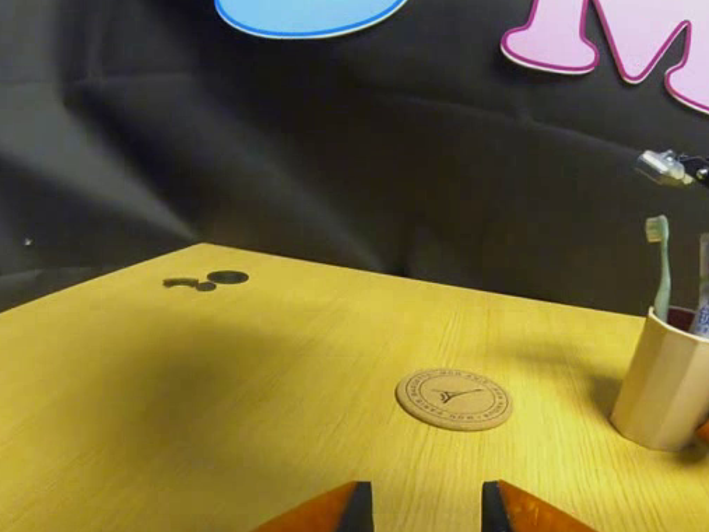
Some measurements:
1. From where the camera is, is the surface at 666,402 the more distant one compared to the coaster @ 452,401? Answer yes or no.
No
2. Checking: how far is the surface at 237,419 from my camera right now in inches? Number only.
11
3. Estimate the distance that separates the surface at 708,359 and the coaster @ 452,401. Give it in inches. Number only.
8
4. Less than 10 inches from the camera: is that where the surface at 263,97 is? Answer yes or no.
No
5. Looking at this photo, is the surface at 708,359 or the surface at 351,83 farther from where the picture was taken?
surface at 351,83
